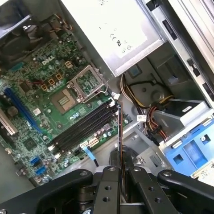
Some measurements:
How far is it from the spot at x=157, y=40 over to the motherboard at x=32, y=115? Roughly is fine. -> 28 cm
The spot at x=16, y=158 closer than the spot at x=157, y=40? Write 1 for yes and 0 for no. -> 0
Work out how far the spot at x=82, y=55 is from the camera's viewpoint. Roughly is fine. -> 36 cm
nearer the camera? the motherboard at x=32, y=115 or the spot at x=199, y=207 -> The spot at x=199, y=207
